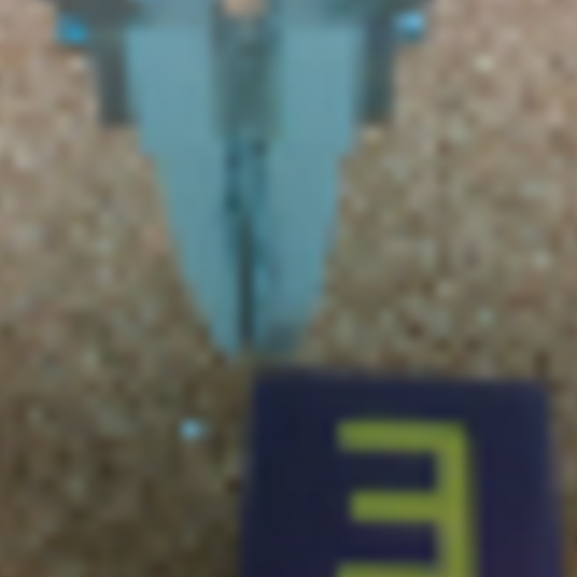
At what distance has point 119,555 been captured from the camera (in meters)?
0.192

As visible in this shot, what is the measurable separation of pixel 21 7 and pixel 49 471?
8.6cm

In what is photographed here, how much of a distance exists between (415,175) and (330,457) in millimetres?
76

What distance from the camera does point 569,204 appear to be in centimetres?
22.5

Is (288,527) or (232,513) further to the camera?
(232,513)

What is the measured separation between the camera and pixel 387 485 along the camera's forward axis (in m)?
0.161

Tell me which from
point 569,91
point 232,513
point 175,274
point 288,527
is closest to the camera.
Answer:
point 288,527

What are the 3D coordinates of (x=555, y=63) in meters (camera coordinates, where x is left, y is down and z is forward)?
(-0.044, -0.037, 0.241)

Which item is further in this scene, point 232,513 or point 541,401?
point 232,513

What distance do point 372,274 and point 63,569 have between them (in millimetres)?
62

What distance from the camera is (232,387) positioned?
8.13 inches

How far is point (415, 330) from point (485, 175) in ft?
0.102

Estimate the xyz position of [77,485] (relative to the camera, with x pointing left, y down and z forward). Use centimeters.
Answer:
(2.8, 2.6, 19.8)

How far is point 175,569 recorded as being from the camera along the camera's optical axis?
191 millimetres

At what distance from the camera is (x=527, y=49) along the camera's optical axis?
243 mm

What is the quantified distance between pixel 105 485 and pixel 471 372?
0.175 feet

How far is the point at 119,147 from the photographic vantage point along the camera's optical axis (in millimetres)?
230

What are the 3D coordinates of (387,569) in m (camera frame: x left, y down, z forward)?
(-0.010, 0.030, 0.156)

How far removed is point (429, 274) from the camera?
0.714 feet

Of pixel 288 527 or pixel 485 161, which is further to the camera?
pixel 485 161

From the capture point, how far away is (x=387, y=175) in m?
0.228

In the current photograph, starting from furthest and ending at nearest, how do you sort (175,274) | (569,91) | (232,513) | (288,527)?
1. (569,91)
2. (175,274)
3. (232,513)
4. (288,527)
